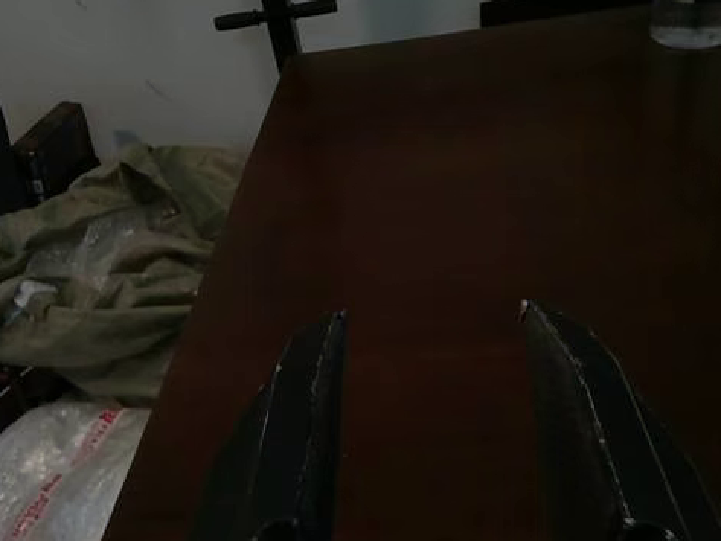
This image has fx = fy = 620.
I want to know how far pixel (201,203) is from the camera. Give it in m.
It's about 1.057 meters away.
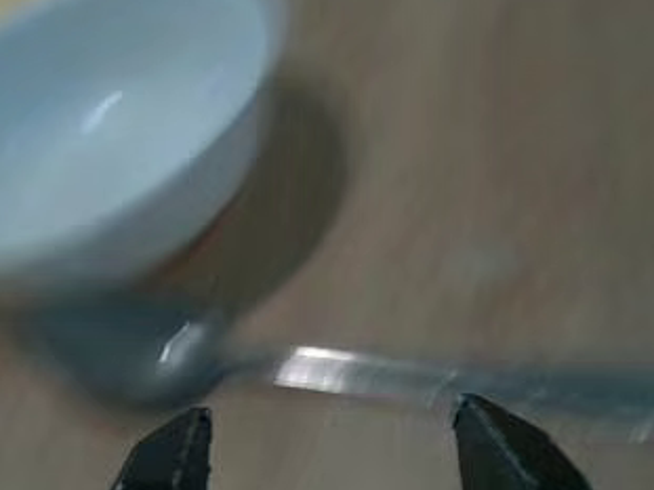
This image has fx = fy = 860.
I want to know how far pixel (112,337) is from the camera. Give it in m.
It's about 0.261 meters away.
